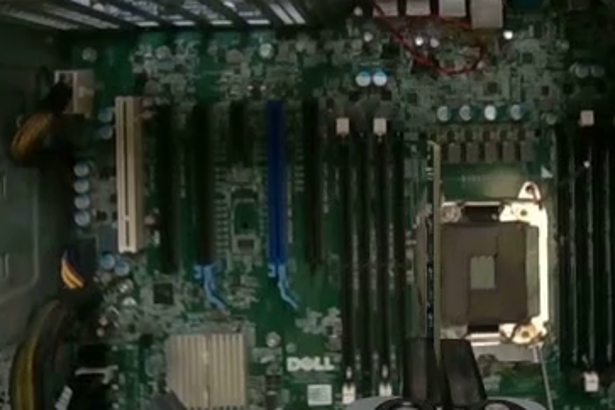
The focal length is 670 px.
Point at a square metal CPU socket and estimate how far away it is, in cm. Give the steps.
Location: (488, 258)
Edge pixels: (490, 222), (490, 326)
Size in pixels = 326 - 222 = 104 px
Actual size ≈ 5.9 cm
Depth = focal length · actual size / size in pixels = 670 · 5.9 / 104 = 38.0 cm
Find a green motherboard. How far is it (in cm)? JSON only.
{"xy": [290, 193], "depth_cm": 38.4}
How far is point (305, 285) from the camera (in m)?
0.384
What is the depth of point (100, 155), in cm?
37.9
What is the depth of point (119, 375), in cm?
38.0
